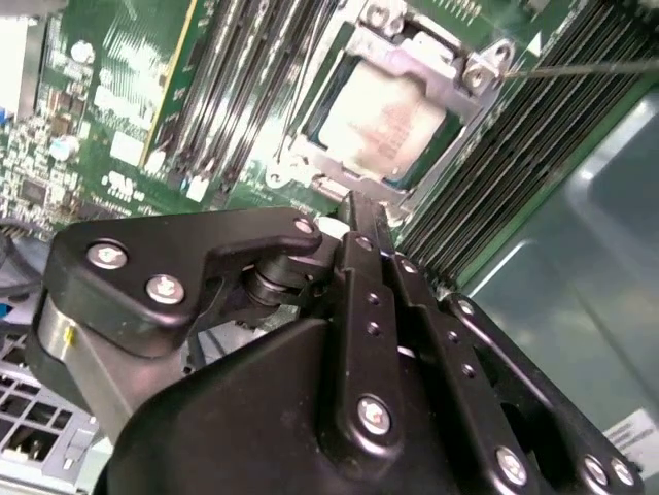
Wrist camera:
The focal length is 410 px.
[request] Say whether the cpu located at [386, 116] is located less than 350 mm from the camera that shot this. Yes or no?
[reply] Yes
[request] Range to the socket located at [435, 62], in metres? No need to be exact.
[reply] Around 0.15 m.
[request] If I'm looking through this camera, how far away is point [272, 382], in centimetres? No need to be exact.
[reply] 7 cm from the camera.
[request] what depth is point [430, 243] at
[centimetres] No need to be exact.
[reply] Point [430, 243] sits about 21 cm away.
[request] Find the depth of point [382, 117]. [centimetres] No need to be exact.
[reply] About 17 cm.
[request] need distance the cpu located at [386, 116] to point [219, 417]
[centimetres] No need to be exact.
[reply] Estimated: 14 cm.
